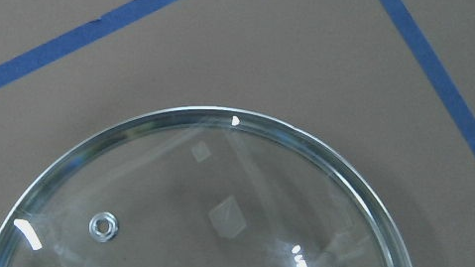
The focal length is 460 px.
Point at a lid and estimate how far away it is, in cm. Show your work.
Pixel: (226, 206)
Edge pixels: (2, 226), (394, 226)
Size in pixels = 394 - 2 = 392 px
Physical size ≈ 17.5 cm
Depth = focal length × physical size / size in pixels = 460 × 17.5 / 392 = 20.5 cm
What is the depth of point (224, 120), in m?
0.21
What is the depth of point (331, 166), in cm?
20.6
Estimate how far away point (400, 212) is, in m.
0.22
